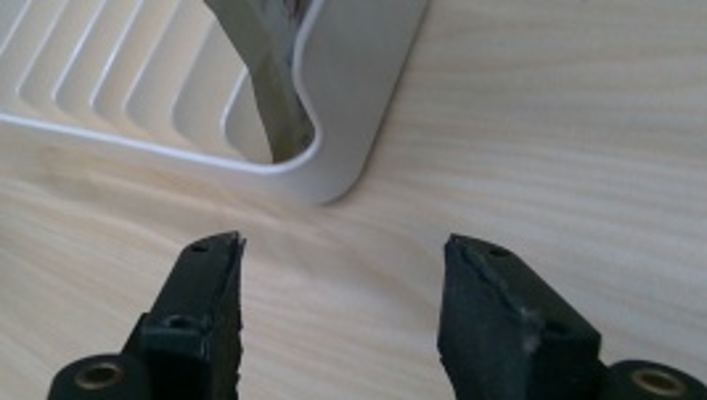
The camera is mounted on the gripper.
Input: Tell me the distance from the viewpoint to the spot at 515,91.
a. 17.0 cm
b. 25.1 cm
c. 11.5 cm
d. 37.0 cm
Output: b
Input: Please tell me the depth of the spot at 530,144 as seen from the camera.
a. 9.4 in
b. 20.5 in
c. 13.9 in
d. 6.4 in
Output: a
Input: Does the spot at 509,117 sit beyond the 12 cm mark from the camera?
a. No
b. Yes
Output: b
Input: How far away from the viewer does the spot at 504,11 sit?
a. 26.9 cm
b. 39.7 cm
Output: a
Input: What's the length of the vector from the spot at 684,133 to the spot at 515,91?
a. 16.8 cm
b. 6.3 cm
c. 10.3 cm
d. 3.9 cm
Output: b
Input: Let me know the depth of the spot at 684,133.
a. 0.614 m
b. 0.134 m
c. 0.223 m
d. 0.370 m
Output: c
